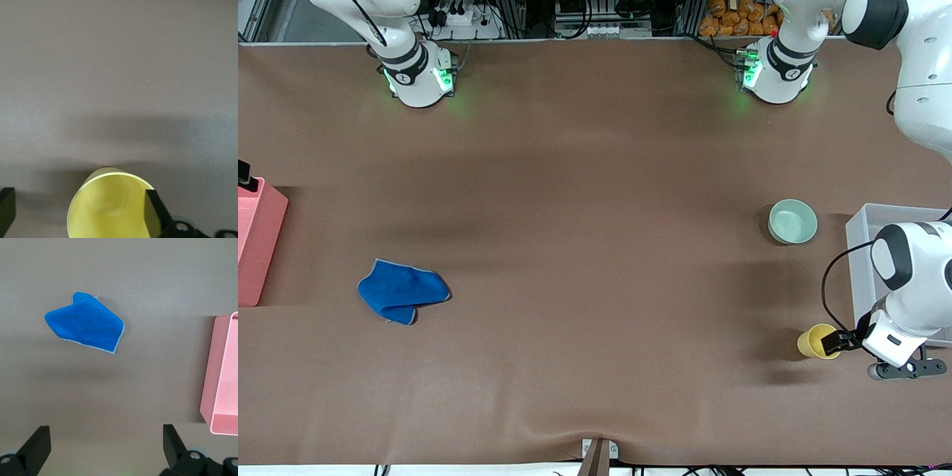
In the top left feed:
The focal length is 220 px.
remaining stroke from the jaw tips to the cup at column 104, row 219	6.9 centimeters
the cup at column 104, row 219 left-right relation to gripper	right
